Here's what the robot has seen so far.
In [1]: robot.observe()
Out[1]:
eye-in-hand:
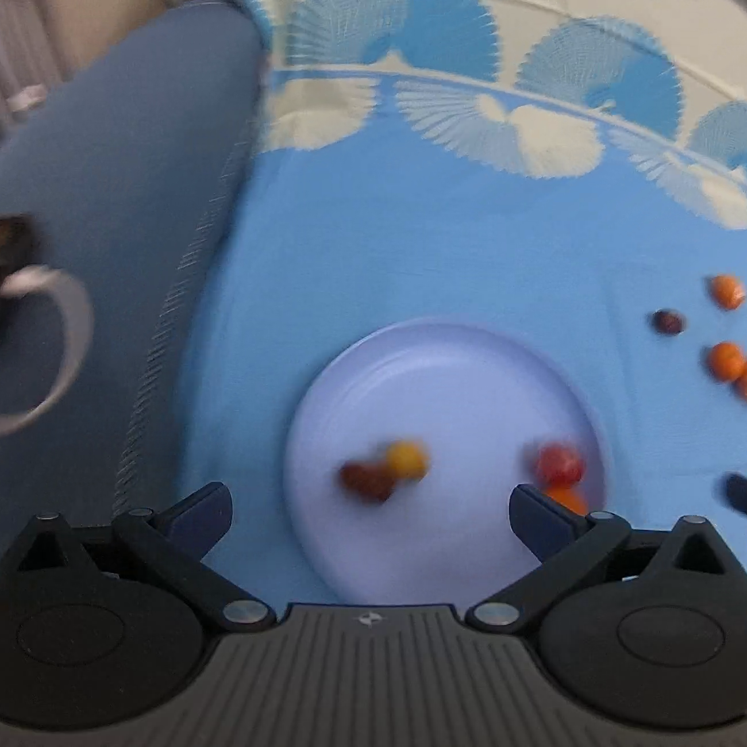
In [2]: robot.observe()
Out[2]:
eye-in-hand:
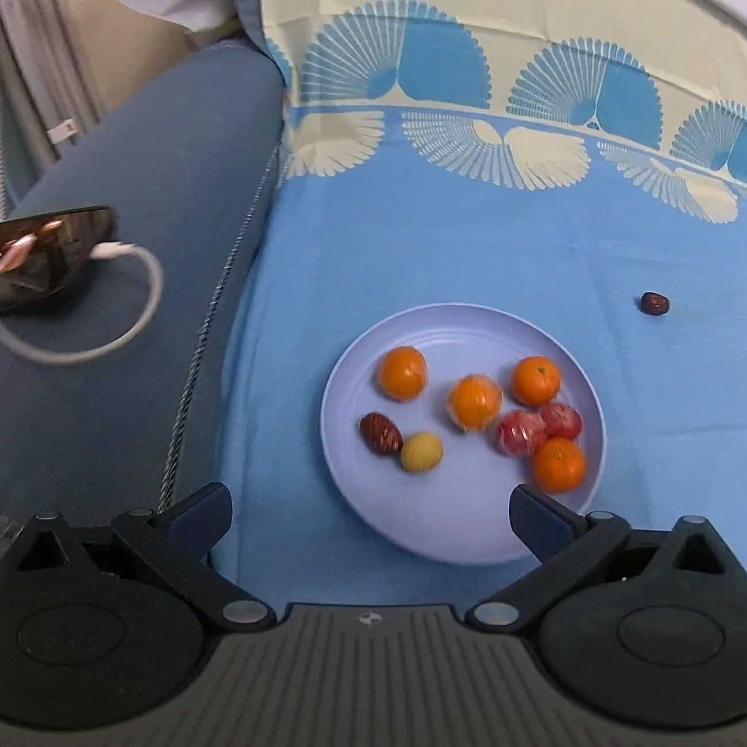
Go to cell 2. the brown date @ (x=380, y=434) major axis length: 34 mm
